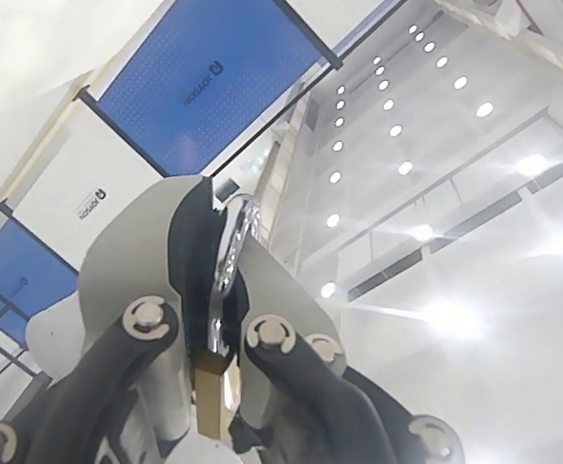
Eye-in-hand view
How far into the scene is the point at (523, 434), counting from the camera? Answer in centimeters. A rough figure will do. 428
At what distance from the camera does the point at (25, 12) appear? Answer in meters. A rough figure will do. 0.26
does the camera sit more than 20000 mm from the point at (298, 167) No.
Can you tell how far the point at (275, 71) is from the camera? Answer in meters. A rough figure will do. 3.00
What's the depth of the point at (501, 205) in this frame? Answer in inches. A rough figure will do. 217
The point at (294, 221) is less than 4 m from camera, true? No.
